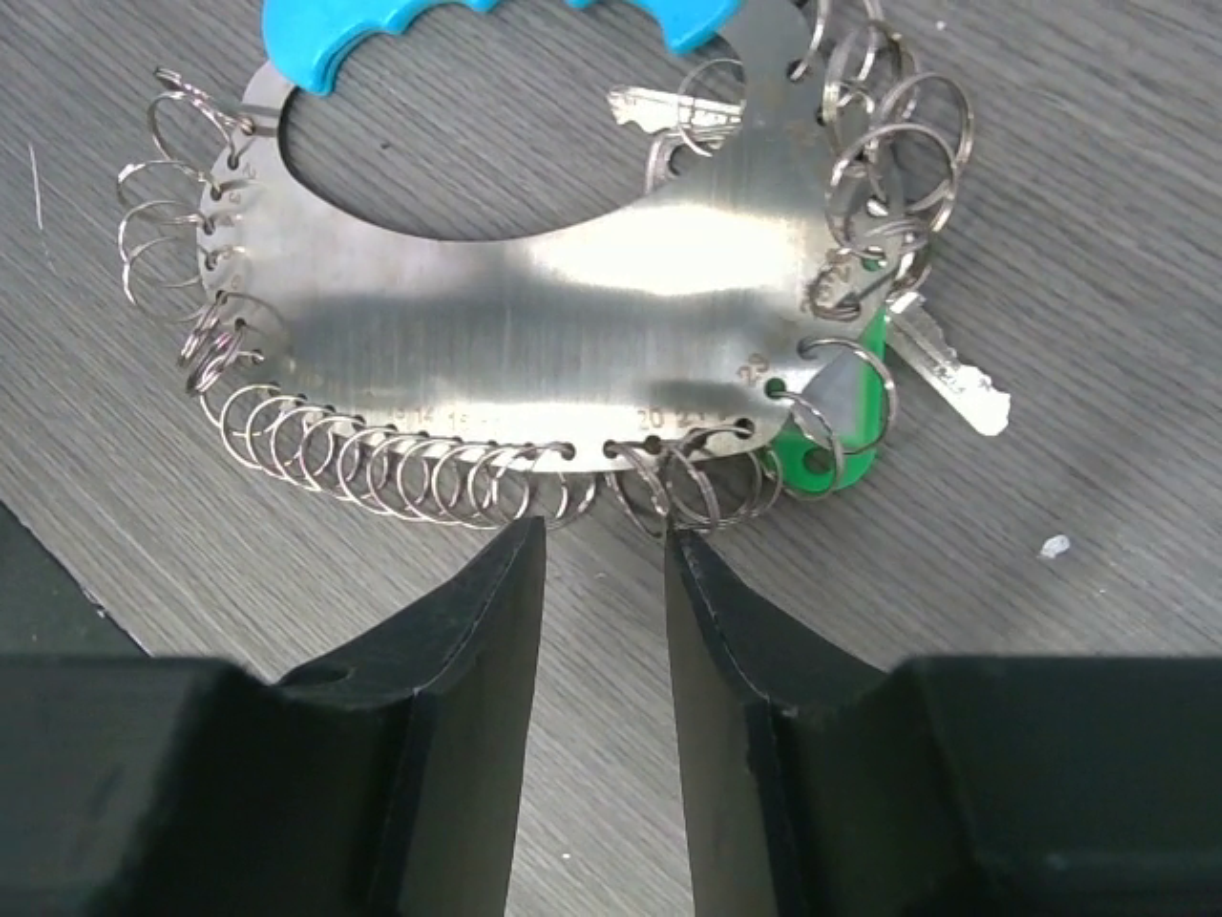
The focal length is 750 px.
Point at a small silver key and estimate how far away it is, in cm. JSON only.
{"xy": [913, 335], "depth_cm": 13.8}
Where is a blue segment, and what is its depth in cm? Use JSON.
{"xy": [312, 37], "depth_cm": 16.8}
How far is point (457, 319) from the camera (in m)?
0.17
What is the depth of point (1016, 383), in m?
0.14
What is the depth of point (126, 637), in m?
0.23
